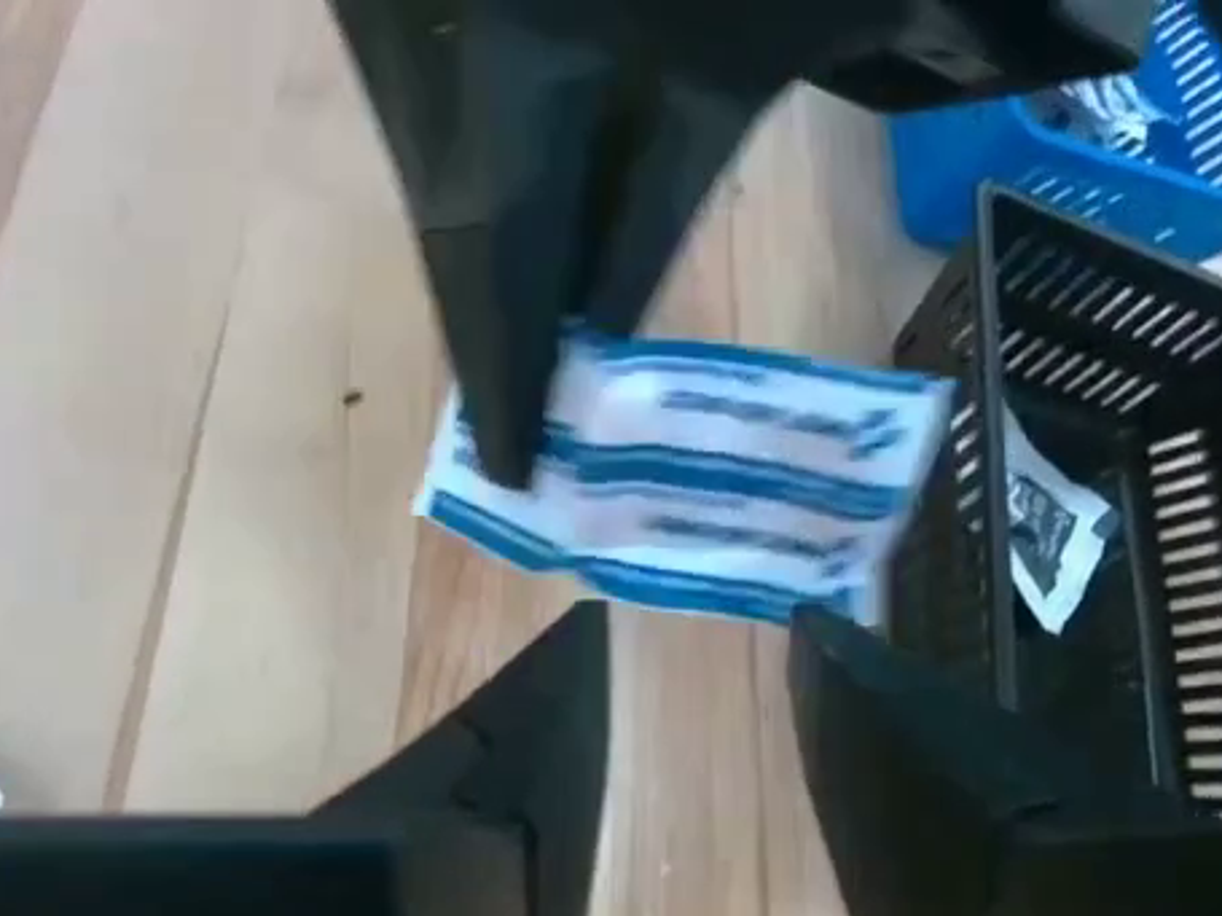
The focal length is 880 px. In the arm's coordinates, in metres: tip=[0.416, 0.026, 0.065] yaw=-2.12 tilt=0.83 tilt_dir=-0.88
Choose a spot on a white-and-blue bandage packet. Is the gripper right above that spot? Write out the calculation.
White-and-blue bandage packet: at (715, 535)
Spot straight below the gripper: (543, 723)
Error right in the picture: about 0.001 m
Error up in the picture: about 0.012 m
Picture right, in the arm's axes = (cos(yaw), sin(yaw)) = (cos(-2.12), sin(-2.12)) = (-0.522, -0.853)
Picture up, in the arm's axes = (-sin(yaw), cos(yaw)) = (0.853, -0.522)
Move = error right * picture right + error up * picture up = 0.001 * (-0.522, -0.853) + 0.012 * (0.853, -0.522) = (0.010, -0.007) m
Goal = tip + move = (0.416, 0.026) + (0.010, -0.007) = (0.426, 0.019) m
Distance to move = sqrt(0.010^2 + (-0.007)^2) = 0.012 m
Lined up (within 0.02 m)? 0.012 < 0.02, so yes
